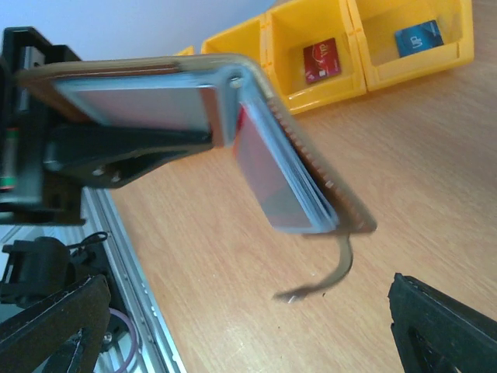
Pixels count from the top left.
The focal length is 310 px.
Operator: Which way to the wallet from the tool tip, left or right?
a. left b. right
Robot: a
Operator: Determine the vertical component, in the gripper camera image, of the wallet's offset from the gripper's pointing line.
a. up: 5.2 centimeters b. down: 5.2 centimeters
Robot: a
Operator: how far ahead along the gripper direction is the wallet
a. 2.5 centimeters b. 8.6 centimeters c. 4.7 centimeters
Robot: c
